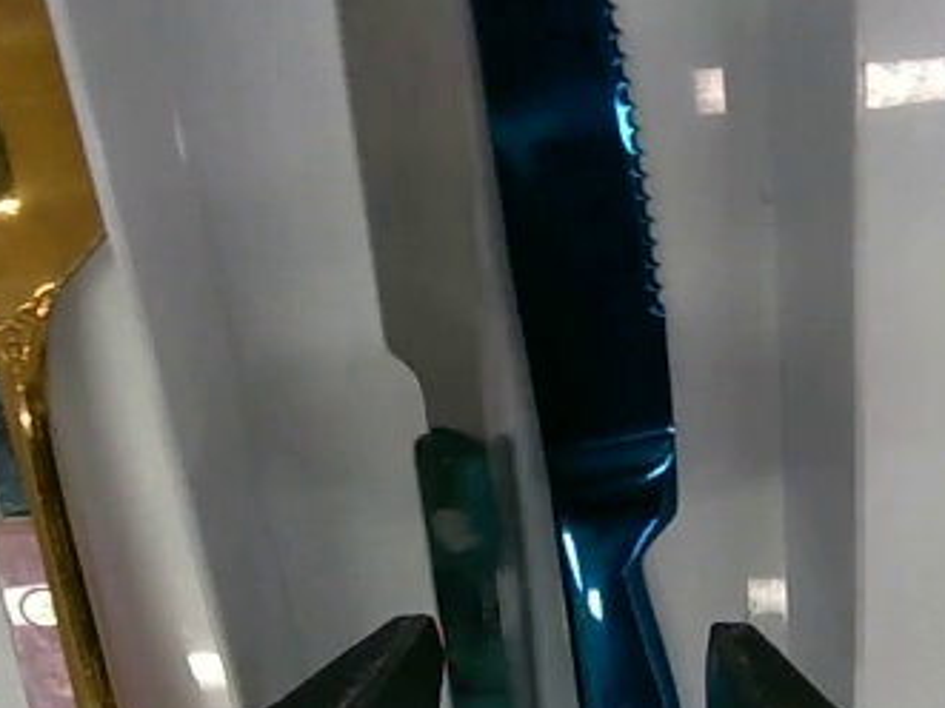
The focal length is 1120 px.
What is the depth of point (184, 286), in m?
0.132
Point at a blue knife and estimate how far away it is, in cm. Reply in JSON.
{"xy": [552, 67], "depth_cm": 13.5}
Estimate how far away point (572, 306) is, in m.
0.148
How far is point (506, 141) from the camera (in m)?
0.138
